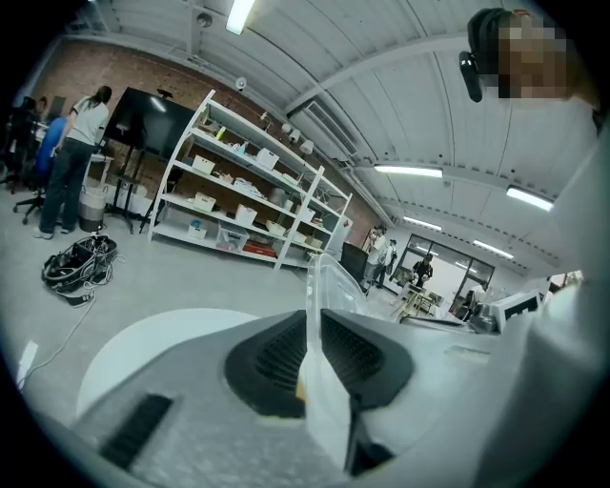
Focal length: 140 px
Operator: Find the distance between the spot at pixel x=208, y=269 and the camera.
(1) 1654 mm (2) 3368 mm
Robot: 1
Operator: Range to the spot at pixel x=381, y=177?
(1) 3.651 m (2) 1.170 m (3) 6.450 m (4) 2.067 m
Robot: 1
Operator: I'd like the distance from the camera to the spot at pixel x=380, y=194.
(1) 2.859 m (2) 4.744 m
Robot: 2
